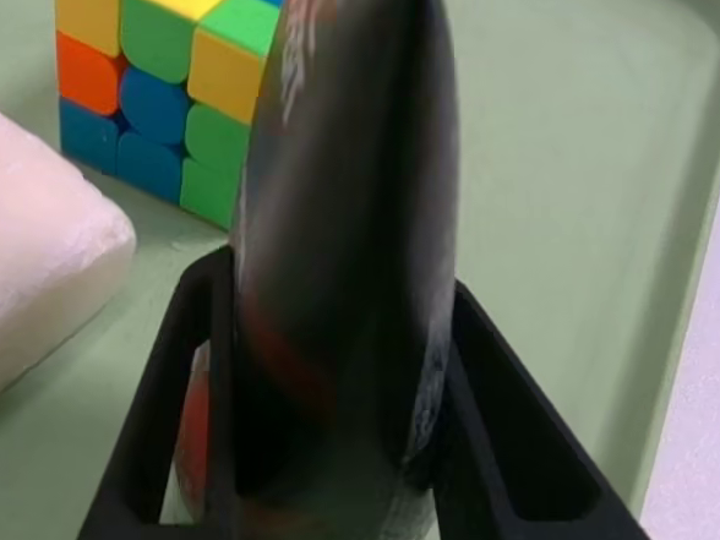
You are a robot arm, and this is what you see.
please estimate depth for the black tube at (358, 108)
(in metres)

0.077 m

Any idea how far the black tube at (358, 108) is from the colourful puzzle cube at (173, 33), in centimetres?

10.4 cm

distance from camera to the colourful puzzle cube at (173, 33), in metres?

0.167 m

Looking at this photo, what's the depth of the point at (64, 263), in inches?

6.0 in

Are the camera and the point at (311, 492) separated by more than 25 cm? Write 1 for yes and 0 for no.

0

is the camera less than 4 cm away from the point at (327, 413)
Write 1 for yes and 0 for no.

0

